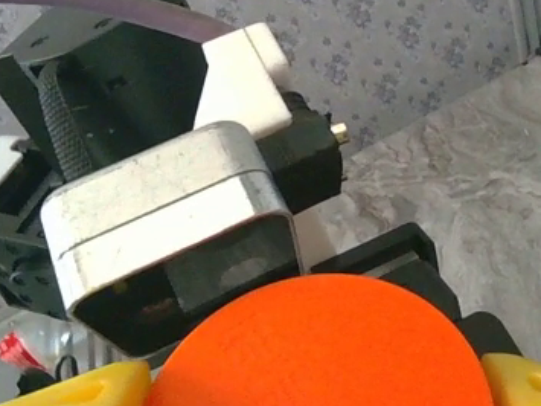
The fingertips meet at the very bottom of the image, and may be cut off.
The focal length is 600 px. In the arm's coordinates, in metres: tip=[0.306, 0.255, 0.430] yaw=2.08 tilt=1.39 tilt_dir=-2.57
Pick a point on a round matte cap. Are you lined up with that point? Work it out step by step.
Round matte cap: at (314, 393)
Spot straight below the gripper: (315, 389)
Gap right in the picture ≈ 0.004 m
Gap up in the picture ≈ -0.009 m
Picture right, in the arm's axes = (cos(yaw), sin(yaw)) = (cos(2.08), sin(2.08)) = (-0.487, 0.873)
Picture up, in the arm's axes = (-sin(yaw), cos(yaw)) = (-0.873, -0.487)
Move = gap right * picture right + gap up * picture up = 0.004 * (-0.487, 0.873) + (-0.009) * (-0.873, -0.487) = (0.006, 0.008) m
New position = tip + move = (0.306, 0.255) + (0.006, 0.008) = (0.312, 0.263) m
Distance to move = sqrt(0.006^2 + 0.008^2) = 0.010 m
Lined up (within 0.02 m)? 0.010 < 0.02, so yes
